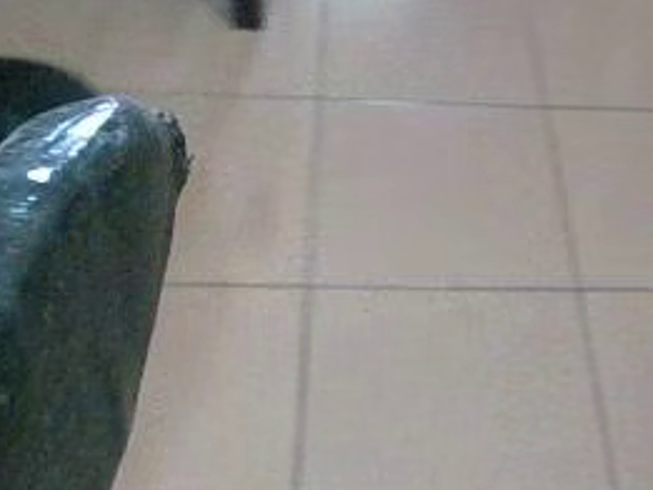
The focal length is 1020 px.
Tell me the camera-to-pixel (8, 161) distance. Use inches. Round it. approx. 3 inches
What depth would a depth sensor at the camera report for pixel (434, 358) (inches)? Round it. approx. 39 inches
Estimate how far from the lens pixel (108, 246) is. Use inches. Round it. approx. 3 inches
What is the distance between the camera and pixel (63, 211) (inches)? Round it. approx. 3 inches
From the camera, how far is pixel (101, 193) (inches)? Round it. approx. 3 inches
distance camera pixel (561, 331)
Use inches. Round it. approx. 39 inches
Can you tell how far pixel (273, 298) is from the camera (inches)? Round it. approx. 40 inches
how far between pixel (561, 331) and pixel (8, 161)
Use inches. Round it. approx. 37 inches
